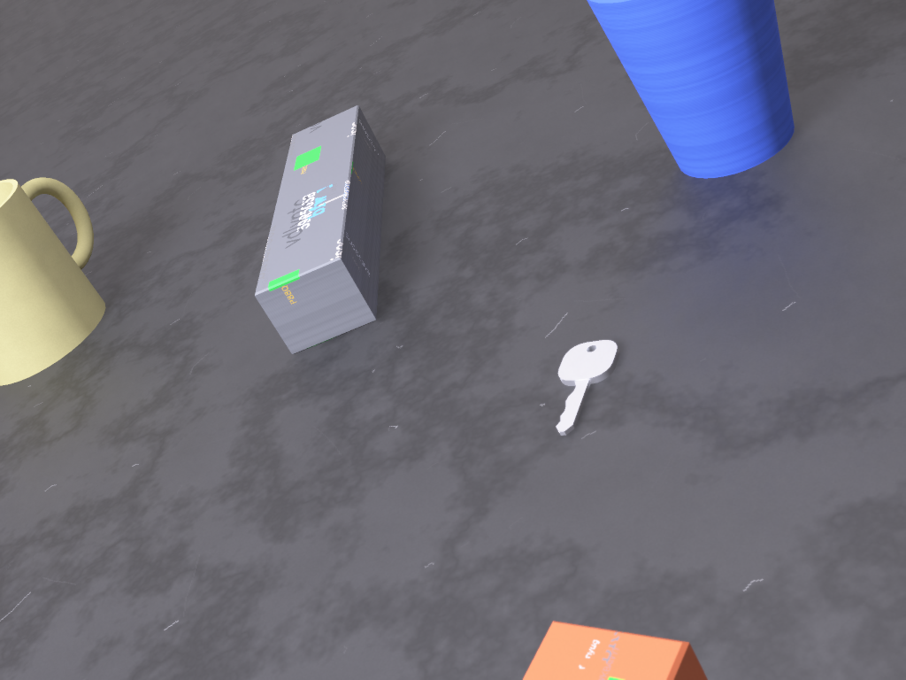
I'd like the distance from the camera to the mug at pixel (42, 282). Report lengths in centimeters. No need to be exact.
65
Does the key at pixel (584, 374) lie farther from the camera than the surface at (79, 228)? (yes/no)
No.
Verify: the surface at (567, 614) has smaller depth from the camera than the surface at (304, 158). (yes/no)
Yes.
